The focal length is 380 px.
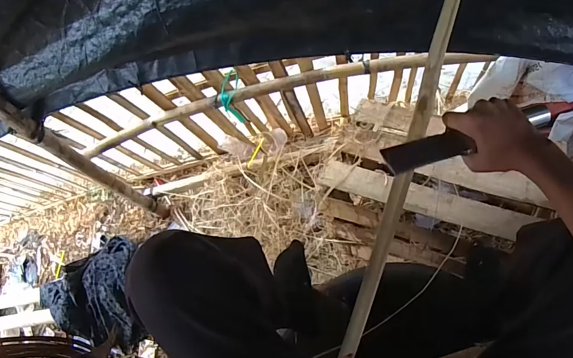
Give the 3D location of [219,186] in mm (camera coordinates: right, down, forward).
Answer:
(-243, 22, 1343)

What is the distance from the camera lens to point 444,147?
394 mm

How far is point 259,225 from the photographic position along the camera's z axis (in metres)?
1.274

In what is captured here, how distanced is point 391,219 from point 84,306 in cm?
130.0

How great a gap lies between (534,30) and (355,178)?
58.0 centimetres

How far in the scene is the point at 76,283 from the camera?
3.967 feet

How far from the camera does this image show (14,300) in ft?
5.126

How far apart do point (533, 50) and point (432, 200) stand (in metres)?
0.451

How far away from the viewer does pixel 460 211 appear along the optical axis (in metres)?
0.836

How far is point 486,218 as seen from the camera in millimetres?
805

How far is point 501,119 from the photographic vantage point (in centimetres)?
37.2

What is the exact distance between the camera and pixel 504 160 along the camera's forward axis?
37.2 cm

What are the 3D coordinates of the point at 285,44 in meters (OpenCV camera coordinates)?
(-0.009, -0.293, 0.780)

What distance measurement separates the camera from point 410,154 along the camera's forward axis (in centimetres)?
39.0

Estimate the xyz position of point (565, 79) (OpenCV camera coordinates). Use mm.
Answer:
(756, -312, 811)
